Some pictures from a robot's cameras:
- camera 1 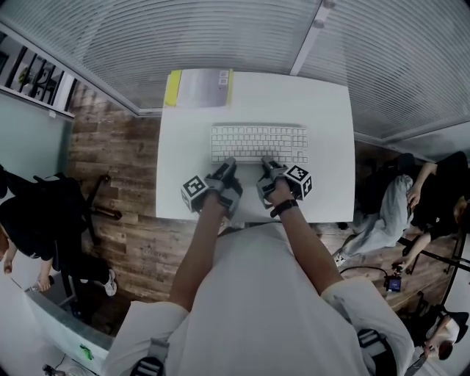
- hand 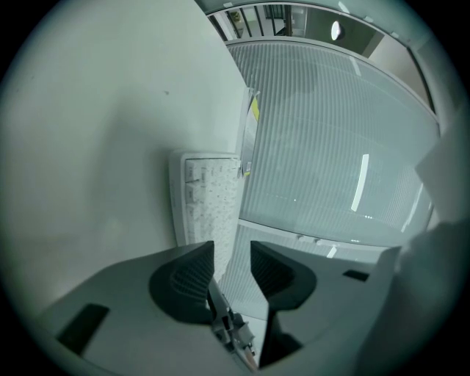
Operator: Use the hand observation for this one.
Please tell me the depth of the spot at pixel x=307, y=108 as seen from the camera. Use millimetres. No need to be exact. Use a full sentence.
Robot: The z-distance from the camera to the spot at pixel x=307, y=108 is 336 millimeters.
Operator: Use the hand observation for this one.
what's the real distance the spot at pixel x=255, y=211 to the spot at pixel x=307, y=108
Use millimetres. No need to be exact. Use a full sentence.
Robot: From the spot at pixel x=255, y=211 to the spot at pixel x=307, y=108 it is 498 millimeters.
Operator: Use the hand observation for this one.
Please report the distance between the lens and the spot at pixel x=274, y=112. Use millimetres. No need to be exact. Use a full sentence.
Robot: The camera depth at the spot at pixel x=274, y=112 is 381 millimeters.
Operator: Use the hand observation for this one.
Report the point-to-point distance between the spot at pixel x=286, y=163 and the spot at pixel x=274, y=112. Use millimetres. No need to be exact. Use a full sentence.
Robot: From the spot at pixel x=286, y=163 to the spot at pixel x=274, y=112 it is 212 millimeters.
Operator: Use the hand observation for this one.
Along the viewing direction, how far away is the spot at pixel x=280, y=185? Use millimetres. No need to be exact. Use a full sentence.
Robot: Looking through the camera, the spot at pixel x=280, y=185 is about 446 millimeters away.
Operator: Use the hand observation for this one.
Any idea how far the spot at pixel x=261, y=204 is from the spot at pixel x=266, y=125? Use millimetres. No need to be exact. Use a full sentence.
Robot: The distance separating the spot at pixel x=261, y=204 and the spot at pixel x=266, y=125 is roughly 341 millimeters.
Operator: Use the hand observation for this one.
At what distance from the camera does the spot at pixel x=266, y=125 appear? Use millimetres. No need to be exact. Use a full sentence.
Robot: The depth of the spot at pixel x=266, y=125 is 405 millimeters.
